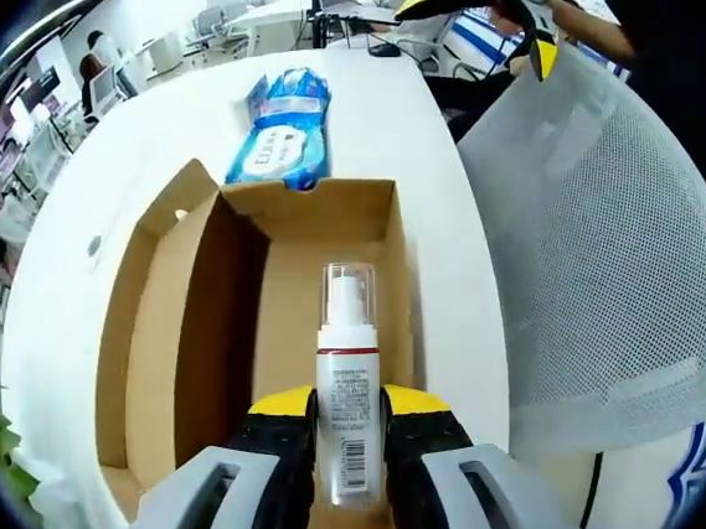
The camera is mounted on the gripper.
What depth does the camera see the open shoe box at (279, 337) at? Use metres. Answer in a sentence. It's roughly 0.235 meters from the lens.
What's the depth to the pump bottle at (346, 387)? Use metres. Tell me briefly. 0.102 meters from the camera.
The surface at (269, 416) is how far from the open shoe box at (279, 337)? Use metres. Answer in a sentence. It's about 0.162 meters.
